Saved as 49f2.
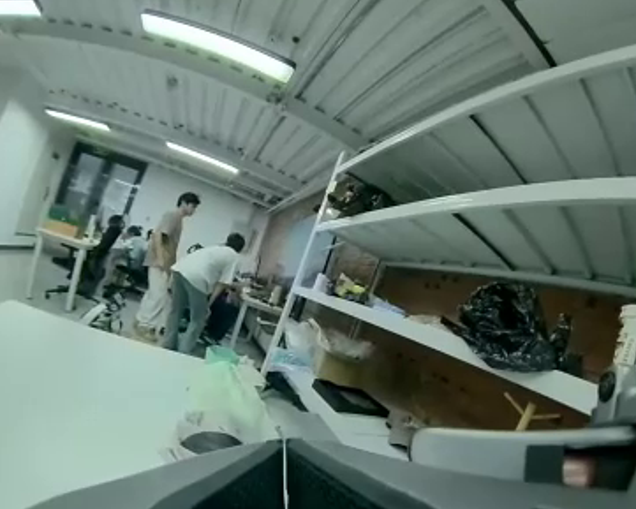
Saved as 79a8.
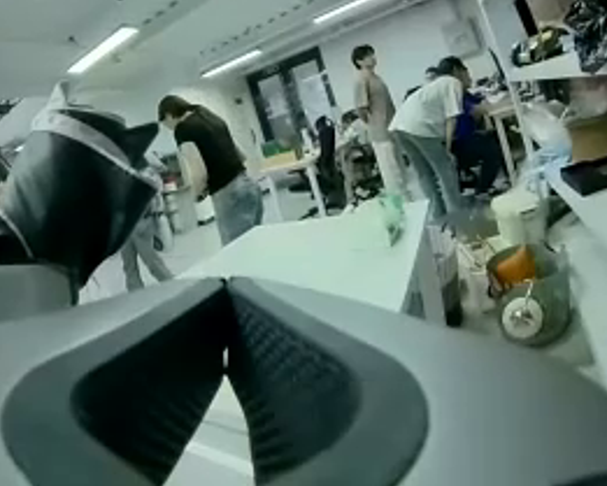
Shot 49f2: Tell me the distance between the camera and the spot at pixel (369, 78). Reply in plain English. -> Seen from the camera, the spot at pixel (369, 78) lies at a depth of 7.2 feet.
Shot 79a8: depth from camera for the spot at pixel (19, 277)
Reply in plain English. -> The spot at pixel (19, 277) appears at a camera distance of 0.4 feet.
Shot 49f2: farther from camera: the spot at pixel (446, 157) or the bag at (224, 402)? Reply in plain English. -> In terms of distance to the camera, between the spot at pixel (446, 157) and the bag at (224, 402) the larger belongs to the spot at pixel (446, 157).
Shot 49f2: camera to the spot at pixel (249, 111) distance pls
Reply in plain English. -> The spot at pixel (249, 111) is at a depth of 10.4 feet.
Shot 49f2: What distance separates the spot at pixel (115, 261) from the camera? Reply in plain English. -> The range from the camera to the spot at pixel (115, 261) is 10.4 feet.
